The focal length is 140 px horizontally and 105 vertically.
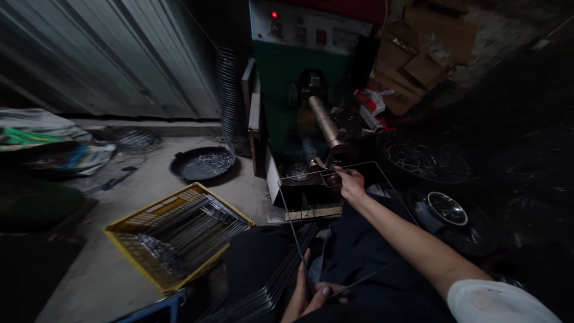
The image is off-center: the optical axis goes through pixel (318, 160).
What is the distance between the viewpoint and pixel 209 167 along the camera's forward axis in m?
1.101

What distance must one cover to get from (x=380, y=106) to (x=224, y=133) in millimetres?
1018

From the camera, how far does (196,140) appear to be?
4.103ft

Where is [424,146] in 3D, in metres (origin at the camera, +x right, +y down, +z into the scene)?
(0.544, -0.098, 0.723)

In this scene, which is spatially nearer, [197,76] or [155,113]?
[197,76]

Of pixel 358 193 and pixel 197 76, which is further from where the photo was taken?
pixel 197 76

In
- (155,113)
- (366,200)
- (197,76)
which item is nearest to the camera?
(366,200)

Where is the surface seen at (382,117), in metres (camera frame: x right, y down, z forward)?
(0.414, -0.377, 0.913)

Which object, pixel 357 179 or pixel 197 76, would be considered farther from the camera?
pixel 197 76

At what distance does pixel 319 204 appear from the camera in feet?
3.410

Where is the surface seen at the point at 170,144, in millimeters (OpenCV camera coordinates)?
(-1256, -193, 1193)

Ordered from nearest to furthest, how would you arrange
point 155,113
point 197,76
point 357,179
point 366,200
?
point 366,200 → point 357,179 → point 197,76 → point 155,113

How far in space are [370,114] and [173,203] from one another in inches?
45.92

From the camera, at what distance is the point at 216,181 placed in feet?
4.032

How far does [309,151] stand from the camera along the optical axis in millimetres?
576

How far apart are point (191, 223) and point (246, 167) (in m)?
0.539

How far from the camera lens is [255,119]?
393 millimetres

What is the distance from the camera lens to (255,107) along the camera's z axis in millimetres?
425

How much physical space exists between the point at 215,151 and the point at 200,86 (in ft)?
1.983

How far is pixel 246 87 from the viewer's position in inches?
18.40

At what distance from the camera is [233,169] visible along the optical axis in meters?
1.169

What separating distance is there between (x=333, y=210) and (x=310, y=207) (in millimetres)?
144

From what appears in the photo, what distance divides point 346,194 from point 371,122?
32.3 centimetres
